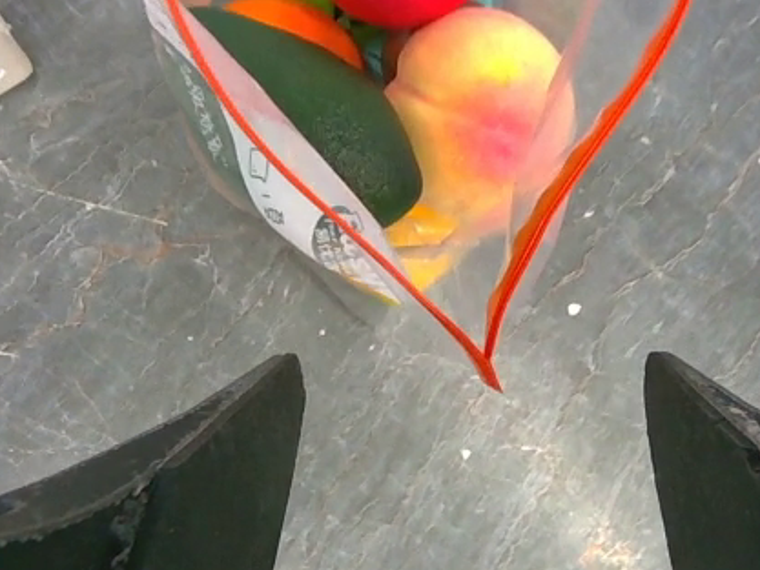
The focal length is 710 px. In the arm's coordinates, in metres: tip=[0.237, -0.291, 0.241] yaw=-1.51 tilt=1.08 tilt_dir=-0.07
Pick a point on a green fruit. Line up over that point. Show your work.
Green fruit: at (343, 113)
Going straight down, the gripper lands at: (369, 391)
Gap right in the picture ~ -0.024 m
Gap up in the picture ~ 0.090 m
Picture right, in the arm's axes = (cos(yaw), sin(yaw)) = (cos(-1.51), sin(-1.51)) = (0.061, -0.998)
Picture up, in the arm's axes = (-sin(yaw), cos(yaw)) = (0.998, 0.061)
Move = gap right * picture right + gap up * picture up = -0.024 * (0.061, -0.998) + 0.090 * (0.998, 0.061) = (0.088, 0.029) m
Target = tip + move = (0.237, -0.291) + (0.088, 0.029) = (0.325, -0.262) m
Length of the move = sqrt(0.088**2 + 0.029**2) = 0.093 m
Already lined up (within 0.02 m)? 0.093 >= 0.02, so no
